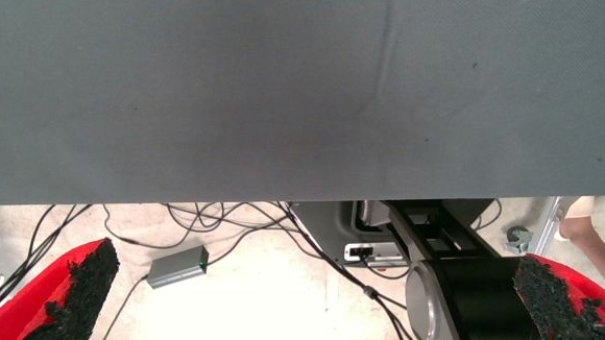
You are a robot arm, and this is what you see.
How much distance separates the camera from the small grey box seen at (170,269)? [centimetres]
148.7
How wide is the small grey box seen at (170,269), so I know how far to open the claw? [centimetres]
9.9
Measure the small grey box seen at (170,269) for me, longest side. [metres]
0.235
